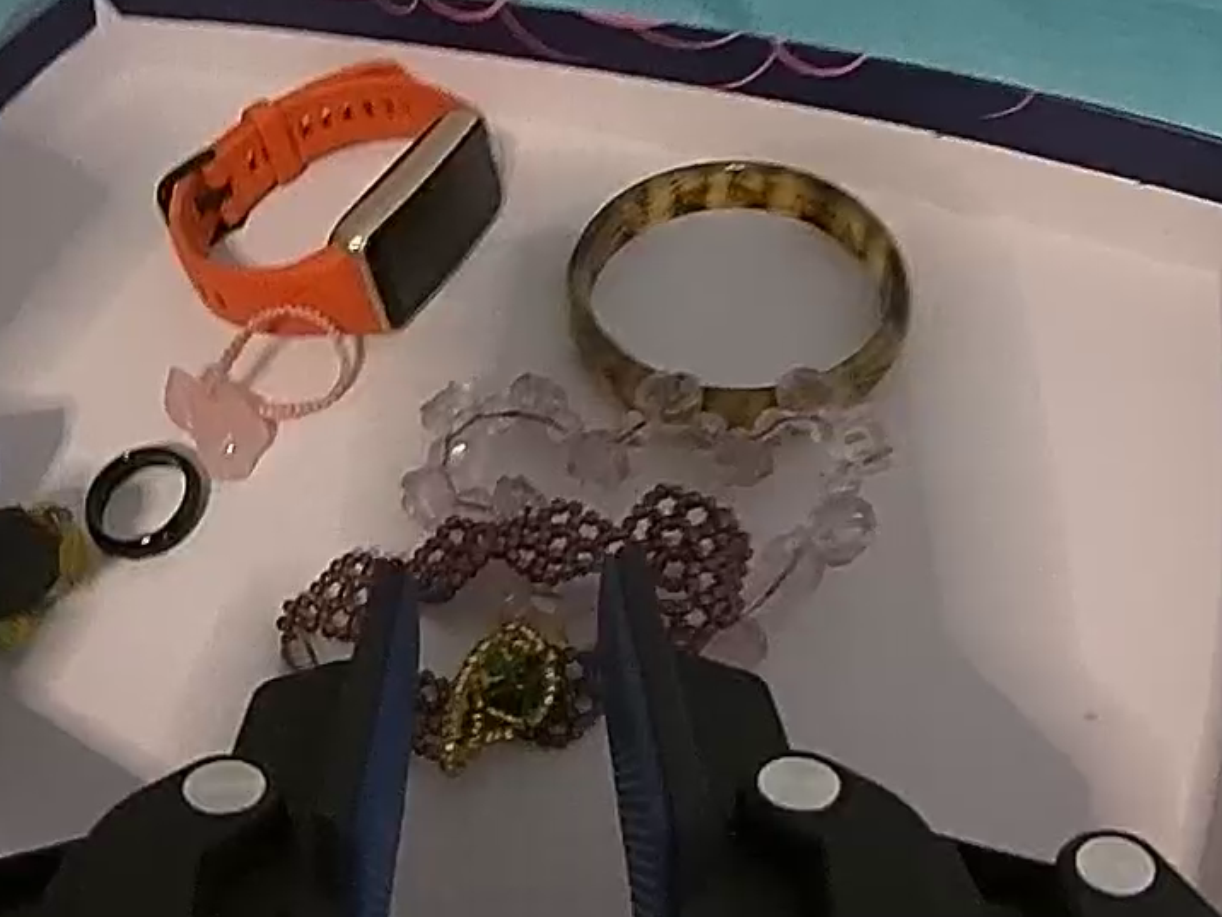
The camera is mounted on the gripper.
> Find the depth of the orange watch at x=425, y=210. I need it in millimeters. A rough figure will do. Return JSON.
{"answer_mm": 187}
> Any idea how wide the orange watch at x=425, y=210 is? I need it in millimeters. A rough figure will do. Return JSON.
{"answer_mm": 63}
